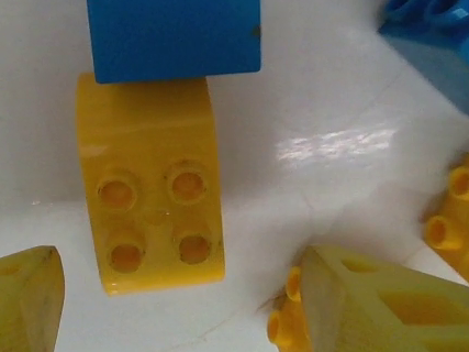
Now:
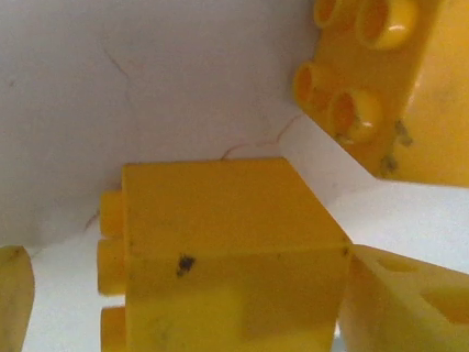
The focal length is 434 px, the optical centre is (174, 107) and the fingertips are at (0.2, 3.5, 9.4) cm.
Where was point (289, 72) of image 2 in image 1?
[420, 214]
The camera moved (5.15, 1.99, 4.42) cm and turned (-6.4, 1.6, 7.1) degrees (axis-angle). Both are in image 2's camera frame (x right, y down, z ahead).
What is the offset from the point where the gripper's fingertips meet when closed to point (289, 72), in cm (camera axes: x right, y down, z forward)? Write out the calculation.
Match in image 1: (420, 214)
Lens distortion: small
Corrected for the turn = (420, 214) rotated by (6.4, -1.6, -7.1) degrees = (408, 133)
Parallax in x = 408 − 289 = 119 px
Pixels from centre = 408 − 174 = 234 px
Depth = (focal length × move right − pixels from centre × move ahead) / parallax = (434 × 5.15 − 234 × 4.42) / 119 = (2235.1 − 1034.28) / 119 = 1200.82 / 119 = 10.1 cm
Right of the camera = (x − centre x) × depth / focal length = (289 − 174) × 10.1 / 434 = 2.7 cm
Down from the camera = (y − centre y) × depth / focal length = (72 − 107) × 10.1 / 434 = -0.8 cm
From the fingertips = (right, down, depth) − fingertips = (2.7, -0.8, 10.1) − (0.2, 3.5, 9.4) = (2.5, -4.3, 0.7) cm
Is that point where the fingertips would close? no
